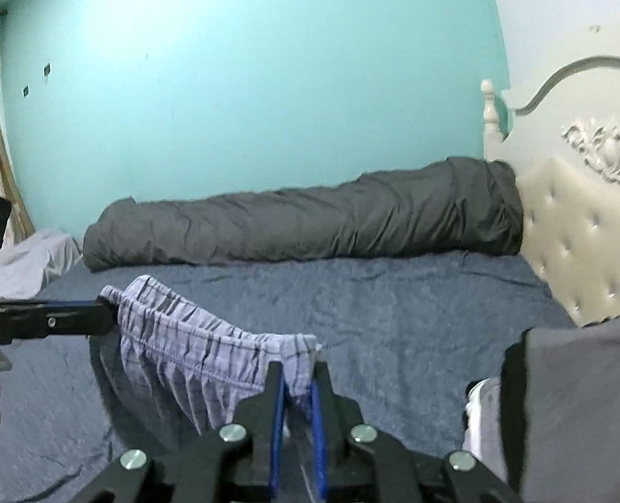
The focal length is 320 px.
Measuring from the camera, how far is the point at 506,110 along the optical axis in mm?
964

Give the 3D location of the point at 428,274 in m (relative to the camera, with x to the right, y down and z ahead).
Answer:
(0.333, 0.060, 0.854)

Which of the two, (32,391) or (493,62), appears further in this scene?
(493,62)

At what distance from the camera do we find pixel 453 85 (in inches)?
39.36

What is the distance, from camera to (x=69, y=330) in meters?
0.143

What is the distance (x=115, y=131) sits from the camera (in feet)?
4.199

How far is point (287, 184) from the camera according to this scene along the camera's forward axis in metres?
1.263

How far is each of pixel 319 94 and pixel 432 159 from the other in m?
0.490

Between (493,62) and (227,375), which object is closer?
(227,375)

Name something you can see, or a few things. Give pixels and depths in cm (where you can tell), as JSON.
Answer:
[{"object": "rolled dark grey duvet", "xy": [308, 220], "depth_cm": 104.0}, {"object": "bed", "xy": [401, 319], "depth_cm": 70.5}, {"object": "cream tufted headboard", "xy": [610, 246]}]

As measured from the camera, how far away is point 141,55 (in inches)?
43.88

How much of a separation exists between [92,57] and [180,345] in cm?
178.1

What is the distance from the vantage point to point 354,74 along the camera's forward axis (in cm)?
106.0

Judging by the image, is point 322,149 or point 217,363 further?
point 322,149

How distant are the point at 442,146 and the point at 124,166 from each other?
1423 millimetres

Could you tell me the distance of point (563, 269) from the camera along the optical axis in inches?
22.79

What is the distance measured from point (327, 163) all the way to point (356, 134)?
15.8 cm

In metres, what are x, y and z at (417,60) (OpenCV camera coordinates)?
(0.401, -0.722, 0.990)
